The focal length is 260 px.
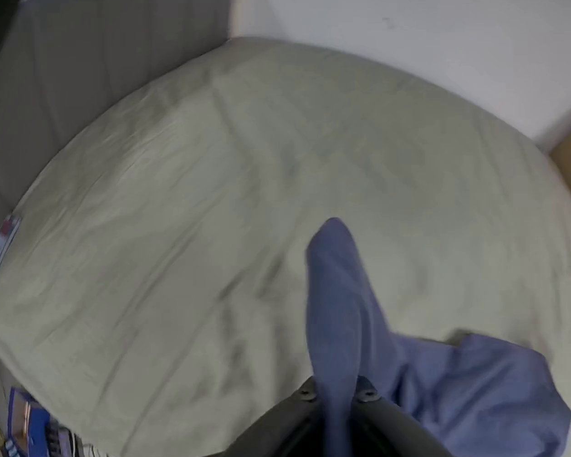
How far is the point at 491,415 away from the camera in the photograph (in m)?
0.158

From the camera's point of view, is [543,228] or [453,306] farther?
[543,228]

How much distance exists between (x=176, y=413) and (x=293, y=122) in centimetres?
46.4

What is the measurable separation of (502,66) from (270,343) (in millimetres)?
1181

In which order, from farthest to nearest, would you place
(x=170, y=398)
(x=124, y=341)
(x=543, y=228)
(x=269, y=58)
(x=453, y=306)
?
(x=269, y=58)
(x=543, y=228)
(x=453, y=306)
(x=124, y=341)
(x=170, y=398)

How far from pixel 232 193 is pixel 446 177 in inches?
14.84

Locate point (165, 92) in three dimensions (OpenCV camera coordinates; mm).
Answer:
(-292, -323, 532)

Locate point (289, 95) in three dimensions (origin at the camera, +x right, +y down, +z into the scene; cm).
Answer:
(-0.3, -29.2, 52.9)

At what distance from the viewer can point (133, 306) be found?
243mm

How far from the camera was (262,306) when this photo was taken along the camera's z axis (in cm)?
25.3

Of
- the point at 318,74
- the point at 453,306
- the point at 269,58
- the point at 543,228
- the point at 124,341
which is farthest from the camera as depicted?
the point at 269,58

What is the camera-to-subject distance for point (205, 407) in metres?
0.191

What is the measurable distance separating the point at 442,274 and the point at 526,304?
17.6cm

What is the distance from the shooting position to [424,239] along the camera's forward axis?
321 millimetres

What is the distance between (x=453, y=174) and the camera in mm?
425

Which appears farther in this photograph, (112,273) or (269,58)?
(269,58)

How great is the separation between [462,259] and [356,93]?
1.585 feet

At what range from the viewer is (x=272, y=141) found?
41.6 cm

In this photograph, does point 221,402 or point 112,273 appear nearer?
point 221,402

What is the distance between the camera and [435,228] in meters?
0.336

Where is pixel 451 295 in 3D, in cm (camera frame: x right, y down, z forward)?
(20.9, 8.2, 27.1)

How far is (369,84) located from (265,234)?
589mm

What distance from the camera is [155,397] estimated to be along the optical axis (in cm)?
19.1
